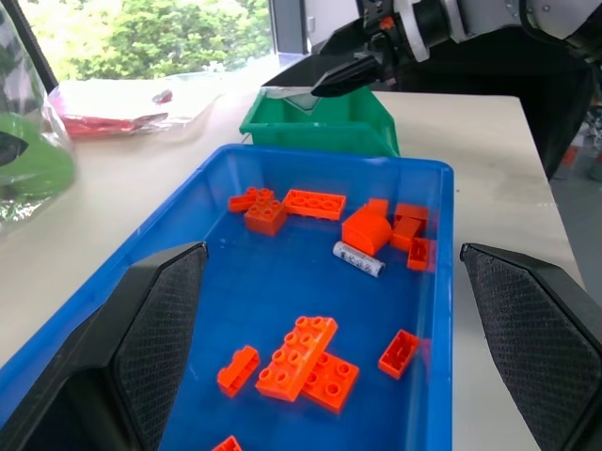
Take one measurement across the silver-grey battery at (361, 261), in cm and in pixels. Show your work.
True size ≈ 4.4 cm
Edge pixels: (334, 247), (381, 271)
Apparent size = √((381 − 334)² + (271 − 247)²) = 53 px
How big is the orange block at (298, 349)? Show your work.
True size ≈ 5.9 cm
Edge pixels: (271, 397), (318, 316)
Apparent size = √((318 − 271)² + (397 − 316)²) = 94 px
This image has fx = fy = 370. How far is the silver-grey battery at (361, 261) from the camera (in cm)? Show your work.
Distance = focal length × true size / apparent size = 370 × 4.4 / 53 = 30.7 cm
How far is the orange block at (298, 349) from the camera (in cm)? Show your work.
Distance = focal length × true size / apparent size = 370 × 5.9 / 94 = 23.2 cm
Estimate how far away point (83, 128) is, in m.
0.555
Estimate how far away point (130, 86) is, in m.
0.649
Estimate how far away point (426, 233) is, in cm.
31.9
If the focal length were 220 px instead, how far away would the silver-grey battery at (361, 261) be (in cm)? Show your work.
Distance = focal length × true size / apparent size = 220 × 4.4 / 53 = 18.3 cm
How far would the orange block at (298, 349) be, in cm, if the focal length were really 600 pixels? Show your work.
Distance = focal length × true size / apparent size = 600 × 5.9 / 94 = 37.7 cm
